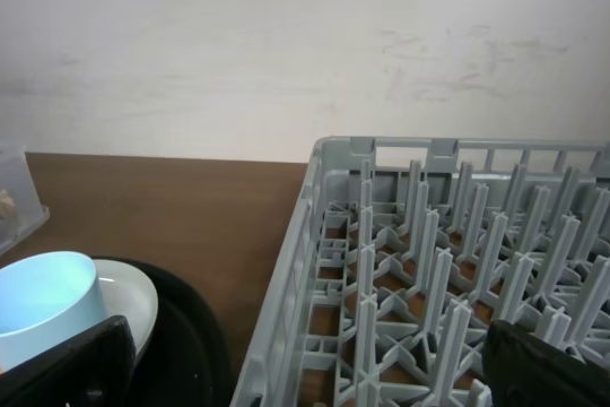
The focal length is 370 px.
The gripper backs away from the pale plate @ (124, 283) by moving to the right.
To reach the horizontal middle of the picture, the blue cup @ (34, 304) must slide right.
